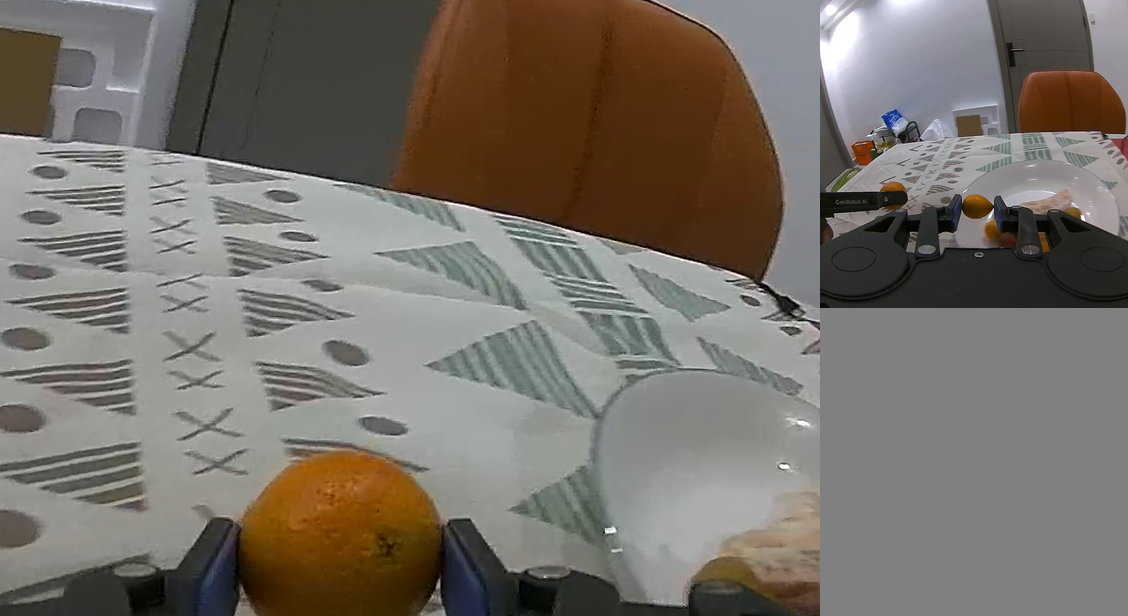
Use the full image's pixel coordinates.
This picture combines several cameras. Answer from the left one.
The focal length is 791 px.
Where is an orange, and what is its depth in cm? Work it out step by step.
Pixel: (342, 551)
Edge pixels: (238, 552), (442, 552)
Span in pixels = 442 − 238 = 204 px
True span ≈ 3.4 cm
Distance = focal length × true span ÷ span in pixels = 791 × 3.4 ÷ 204 = 13.2 cm
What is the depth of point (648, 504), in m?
0.276
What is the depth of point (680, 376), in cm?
30.7
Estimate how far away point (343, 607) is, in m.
0.123
